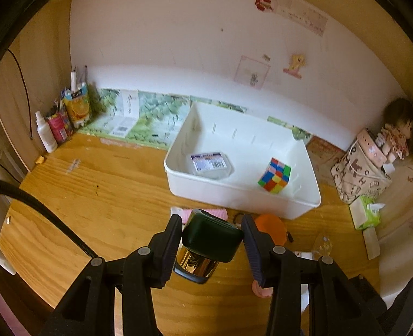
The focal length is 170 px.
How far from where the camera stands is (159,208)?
0.980 ft

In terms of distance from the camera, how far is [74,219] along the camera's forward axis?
24.0cm

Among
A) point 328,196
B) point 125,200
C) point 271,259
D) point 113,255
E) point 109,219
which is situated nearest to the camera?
point 271,259

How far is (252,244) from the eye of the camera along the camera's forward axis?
0.277 ft

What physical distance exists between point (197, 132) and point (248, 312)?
1.442 feet

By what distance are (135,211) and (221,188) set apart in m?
0.167

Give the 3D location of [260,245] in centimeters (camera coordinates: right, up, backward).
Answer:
(2.9, -4.2, -7.9)

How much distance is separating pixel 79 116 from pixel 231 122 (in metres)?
0.447

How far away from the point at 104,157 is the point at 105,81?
0.232 metres

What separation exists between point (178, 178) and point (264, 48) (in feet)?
1.074

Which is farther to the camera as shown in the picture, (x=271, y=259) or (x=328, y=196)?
(x=328, y=196)

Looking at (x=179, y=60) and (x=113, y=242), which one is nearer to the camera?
(x=113, y=242)

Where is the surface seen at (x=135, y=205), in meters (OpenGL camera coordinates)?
(-0.137, -0.071, -0.293)

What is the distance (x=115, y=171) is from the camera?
333 mm

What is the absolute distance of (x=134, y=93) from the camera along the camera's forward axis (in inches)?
15.82

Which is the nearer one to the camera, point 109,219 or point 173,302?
point 173,302

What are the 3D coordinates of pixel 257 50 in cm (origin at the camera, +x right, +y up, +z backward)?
(11.0, 26.0, -28.5)

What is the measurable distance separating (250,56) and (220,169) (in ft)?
0.871

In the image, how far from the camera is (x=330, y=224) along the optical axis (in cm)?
33.5

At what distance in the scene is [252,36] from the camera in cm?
26.4

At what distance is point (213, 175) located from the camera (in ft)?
1.117

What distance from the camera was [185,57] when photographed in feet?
1.057

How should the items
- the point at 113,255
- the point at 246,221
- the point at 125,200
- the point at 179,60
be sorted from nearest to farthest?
the point at 246,221, the point at 113,255, the point at 125,200, the point at 179,60
